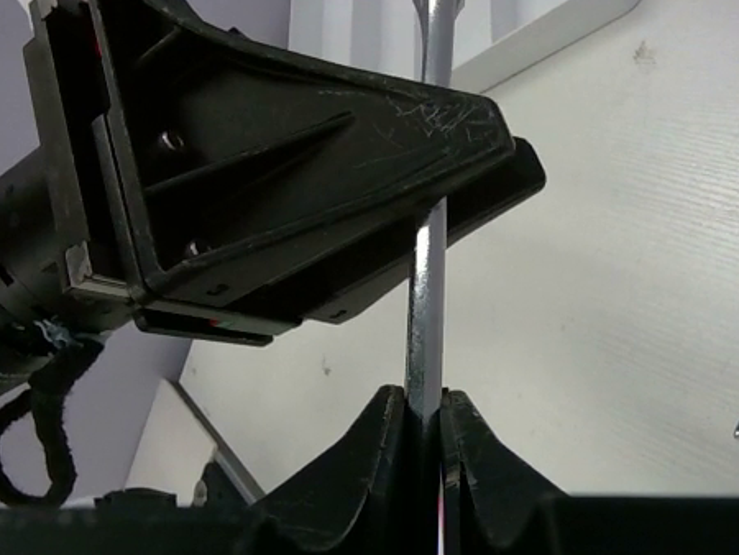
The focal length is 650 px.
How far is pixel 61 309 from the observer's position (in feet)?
0.617

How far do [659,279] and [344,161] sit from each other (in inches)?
10.43

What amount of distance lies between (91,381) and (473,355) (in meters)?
0.550

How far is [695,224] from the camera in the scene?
340 mm

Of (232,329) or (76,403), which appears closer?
(232,329)

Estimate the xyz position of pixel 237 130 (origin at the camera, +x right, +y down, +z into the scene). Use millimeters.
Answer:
(-31, -34, 156)

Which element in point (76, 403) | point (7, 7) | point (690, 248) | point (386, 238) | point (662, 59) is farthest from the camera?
point (76, 403)

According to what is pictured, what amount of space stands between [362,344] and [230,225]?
0.399m

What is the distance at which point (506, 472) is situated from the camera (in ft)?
0.296

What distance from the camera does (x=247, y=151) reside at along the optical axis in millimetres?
149

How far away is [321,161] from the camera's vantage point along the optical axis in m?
0.147

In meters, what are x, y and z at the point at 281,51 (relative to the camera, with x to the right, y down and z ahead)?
(-0.020, -0.051, 0.151)

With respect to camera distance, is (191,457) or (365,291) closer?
(365,291)

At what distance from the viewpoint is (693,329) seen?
0.326 m

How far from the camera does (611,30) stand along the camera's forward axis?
41.7cm

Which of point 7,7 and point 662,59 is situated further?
point 7,7

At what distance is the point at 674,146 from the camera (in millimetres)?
361

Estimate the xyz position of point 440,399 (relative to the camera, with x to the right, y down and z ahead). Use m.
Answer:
(0.015, 0.025, 0.130)

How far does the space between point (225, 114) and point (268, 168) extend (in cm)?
1.9

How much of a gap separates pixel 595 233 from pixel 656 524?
1.251ft

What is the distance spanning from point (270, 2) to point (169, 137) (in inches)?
27.36

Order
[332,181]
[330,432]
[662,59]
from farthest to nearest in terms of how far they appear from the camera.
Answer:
[330,432] > [662,59] > [332,181]

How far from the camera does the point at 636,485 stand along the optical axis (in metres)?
0.329
